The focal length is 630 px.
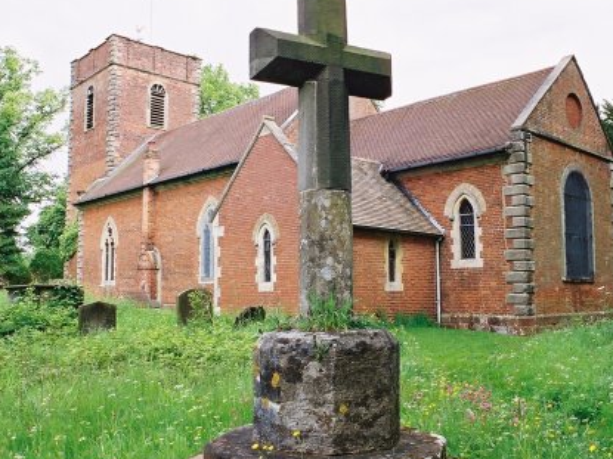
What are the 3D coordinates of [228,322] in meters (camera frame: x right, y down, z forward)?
(-1.79, 2.13, 14.50)

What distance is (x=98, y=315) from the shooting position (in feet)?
43.1

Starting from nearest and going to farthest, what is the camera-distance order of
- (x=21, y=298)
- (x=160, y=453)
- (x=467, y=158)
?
(x=160, y=453) < (x=21, y=298) < (x=467, y=158)

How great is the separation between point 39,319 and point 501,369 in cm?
917

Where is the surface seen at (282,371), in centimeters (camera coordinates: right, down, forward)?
(-14, 84, 378)

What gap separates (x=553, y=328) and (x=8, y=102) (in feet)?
113

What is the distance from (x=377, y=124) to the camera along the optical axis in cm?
2267

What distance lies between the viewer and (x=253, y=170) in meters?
18.3

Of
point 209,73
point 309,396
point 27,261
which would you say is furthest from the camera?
point 209,73

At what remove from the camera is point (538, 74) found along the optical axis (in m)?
19.1

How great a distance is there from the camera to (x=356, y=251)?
52.8 feet

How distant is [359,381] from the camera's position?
3.74 m

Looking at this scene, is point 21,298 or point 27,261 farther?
point 27,261

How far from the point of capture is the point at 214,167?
22022 millimetres

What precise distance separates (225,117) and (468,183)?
43.4 feet

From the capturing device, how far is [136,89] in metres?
31.8

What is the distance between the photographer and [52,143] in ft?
133

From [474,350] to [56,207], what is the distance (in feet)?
107

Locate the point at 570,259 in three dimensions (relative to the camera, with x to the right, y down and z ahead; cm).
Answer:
(748, 83, 1805)

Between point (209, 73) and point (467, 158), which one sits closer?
point (467, 158)

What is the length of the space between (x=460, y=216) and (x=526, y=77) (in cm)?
518

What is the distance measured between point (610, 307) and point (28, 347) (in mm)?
16382
